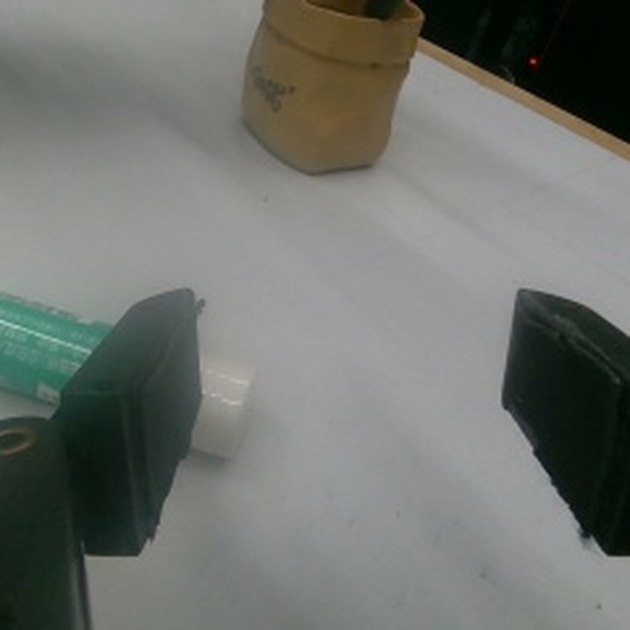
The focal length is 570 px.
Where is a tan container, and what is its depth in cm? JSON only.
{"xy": [332, 56], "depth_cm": 25.0}
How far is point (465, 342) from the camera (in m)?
0.22
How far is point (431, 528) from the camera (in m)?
0.16
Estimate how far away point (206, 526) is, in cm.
14.6
